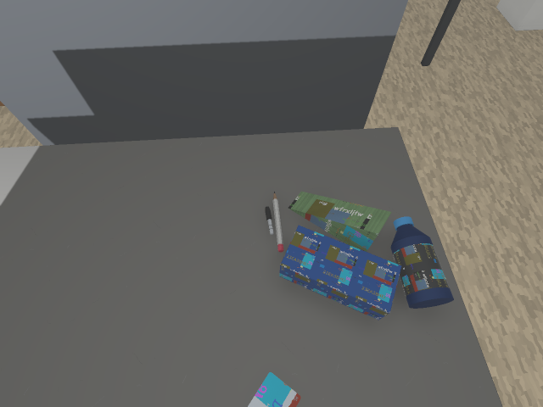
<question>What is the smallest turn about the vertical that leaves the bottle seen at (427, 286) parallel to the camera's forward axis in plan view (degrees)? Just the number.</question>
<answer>5</answer>
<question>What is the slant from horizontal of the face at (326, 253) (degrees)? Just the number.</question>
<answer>0</answer>
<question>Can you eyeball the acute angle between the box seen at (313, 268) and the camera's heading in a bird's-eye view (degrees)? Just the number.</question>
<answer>65</answer>
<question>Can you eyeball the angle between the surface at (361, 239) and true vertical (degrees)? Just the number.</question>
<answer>0</answer>
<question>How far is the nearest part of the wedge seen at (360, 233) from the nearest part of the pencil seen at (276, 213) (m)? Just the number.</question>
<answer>0.018</answer>
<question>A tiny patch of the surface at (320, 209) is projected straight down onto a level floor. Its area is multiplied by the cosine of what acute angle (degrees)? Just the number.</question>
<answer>28</answer>
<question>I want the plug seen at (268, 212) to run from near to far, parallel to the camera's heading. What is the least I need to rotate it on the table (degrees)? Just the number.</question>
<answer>9</answer>
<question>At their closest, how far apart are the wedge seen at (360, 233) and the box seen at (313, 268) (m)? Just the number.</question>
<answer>0.021</answer>
